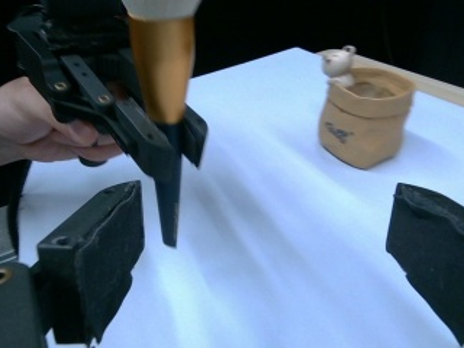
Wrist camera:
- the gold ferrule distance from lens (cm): 14
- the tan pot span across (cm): 7
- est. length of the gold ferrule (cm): 5
